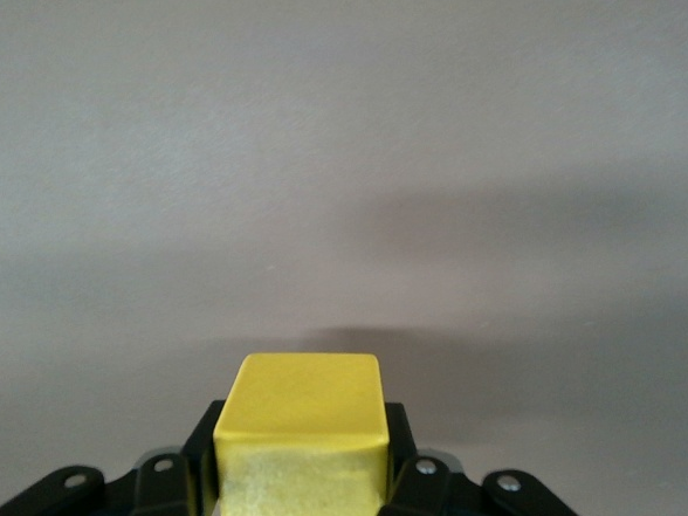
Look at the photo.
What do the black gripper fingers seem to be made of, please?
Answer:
Probably black plastic
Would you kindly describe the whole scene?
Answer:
A yellow block with smooth, rounded edges sits between the black fingers of a gripper at the bottom of the photo. Behind it is a plain grey surface with soft, blurry shadows, and no other objects stand out.
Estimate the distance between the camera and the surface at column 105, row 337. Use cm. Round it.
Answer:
Around 23 cm
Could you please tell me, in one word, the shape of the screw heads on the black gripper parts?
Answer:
Round
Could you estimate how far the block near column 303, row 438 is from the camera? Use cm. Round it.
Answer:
Around 12 cm
